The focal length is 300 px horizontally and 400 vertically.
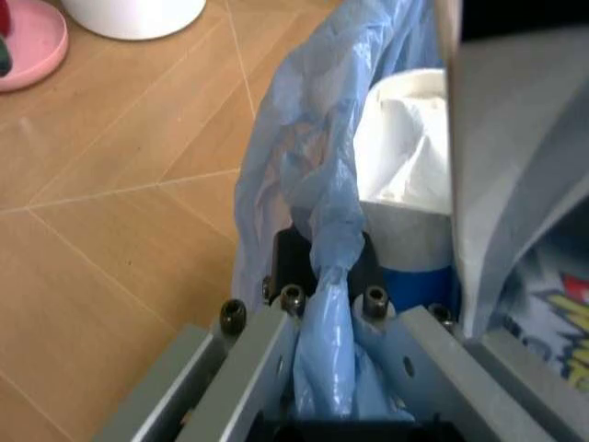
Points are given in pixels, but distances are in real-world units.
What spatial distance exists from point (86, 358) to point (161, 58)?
507mm

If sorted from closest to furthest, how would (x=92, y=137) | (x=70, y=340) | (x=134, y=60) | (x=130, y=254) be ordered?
(x=70, y=340) → (x=130, y=254) → (x=92, y=137) → (x=134, y=60)

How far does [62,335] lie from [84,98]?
0.370 m

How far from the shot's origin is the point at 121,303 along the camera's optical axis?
1.445ft

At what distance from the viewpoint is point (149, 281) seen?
46.0cm

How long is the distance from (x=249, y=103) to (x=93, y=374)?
0.471 metres

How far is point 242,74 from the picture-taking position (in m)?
0.698

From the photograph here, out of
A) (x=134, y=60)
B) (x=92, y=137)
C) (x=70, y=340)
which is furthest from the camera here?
(x=134, y=60)

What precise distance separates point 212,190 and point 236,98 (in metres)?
0.198

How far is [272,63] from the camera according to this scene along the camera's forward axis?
28.86 inches

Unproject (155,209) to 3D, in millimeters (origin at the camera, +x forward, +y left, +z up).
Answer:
(515, 237, 17)

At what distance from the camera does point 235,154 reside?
0.593 m

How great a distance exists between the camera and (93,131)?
56.5cm

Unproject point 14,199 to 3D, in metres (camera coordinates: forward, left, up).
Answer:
(0.484, 0.454, 0.029)

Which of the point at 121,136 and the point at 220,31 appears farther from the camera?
the point at 220,31

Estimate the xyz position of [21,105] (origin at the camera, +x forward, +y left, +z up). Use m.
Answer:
(0.566, 0.516, 0.168)

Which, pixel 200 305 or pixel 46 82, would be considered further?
pixel 46 82

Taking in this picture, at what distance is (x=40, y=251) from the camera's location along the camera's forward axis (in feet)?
1.491

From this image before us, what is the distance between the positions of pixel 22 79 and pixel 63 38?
0.110 meters

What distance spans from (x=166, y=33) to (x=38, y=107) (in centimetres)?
27.9

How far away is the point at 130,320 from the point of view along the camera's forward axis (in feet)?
1.415

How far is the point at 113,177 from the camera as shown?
53.0 cm

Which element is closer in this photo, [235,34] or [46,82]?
[46,82]
